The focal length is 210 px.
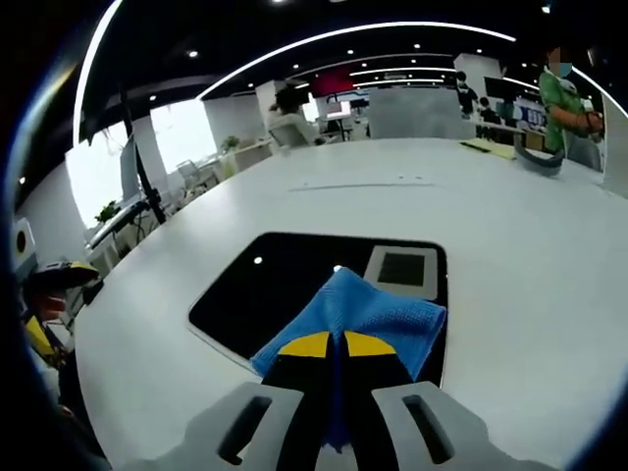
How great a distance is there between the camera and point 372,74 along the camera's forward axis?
4914 mm

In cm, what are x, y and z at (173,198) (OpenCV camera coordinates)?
(-326.0, -89.4, 354.6)

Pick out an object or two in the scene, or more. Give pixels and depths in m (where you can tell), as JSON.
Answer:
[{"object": "white bench", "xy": [530, 245]}, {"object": "blue cleaning cloth", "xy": [363, 316], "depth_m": 0.120}, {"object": "dark mirror", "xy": [265, 289]}]

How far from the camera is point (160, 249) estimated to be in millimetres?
348

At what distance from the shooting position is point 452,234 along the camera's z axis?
20.0 centimetres

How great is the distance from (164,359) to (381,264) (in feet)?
0.762

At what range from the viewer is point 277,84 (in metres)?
4.665

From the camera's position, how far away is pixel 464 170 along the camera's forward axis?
1.170 ft

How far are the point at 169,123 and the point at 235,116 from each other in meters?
2.045

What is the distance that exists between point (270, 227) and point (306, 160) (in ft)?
1.521

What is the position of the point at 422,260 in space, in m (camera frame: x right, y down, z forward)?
(0.088, 0.018, 0.172)

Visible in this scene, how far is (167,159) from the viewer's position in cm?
340.7

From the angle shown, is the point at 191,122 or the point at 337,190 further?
the point at 191,122

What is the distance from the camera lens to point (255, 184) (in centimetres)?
55.5

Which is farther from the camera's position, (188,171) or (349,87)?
(188,171)

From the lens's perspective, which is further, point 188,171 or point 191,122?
point 191,122

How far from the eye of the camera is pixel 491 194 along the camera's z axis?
0.828 feet

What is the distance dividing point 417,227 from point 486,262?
0.305ft
